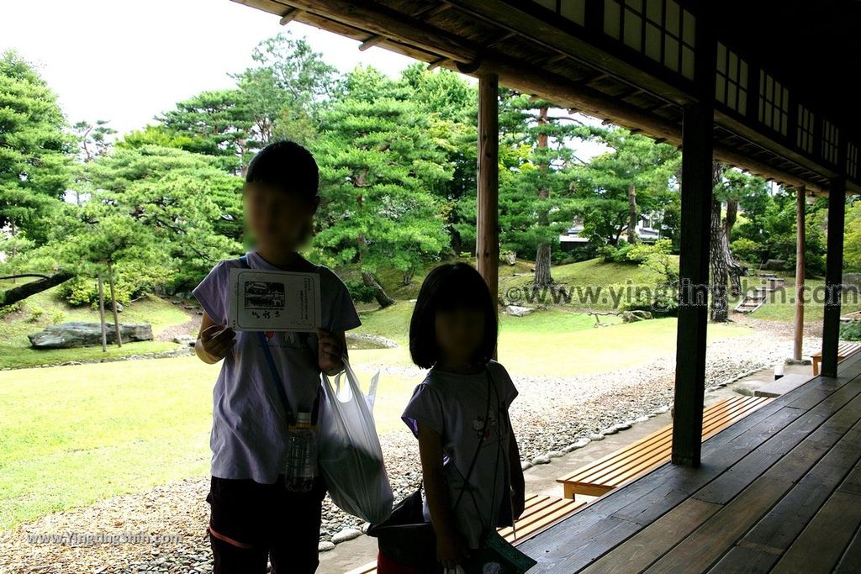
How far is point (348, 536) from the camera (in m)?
2.97
